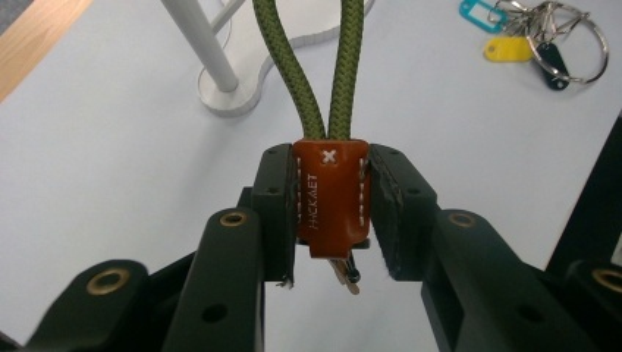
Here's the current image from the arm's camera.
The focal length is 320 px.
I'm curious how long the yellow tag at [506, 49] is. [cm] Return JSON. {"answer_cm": 4.2}
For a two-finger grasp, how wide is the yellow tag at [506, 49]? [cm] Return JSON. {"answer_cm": 2.2}
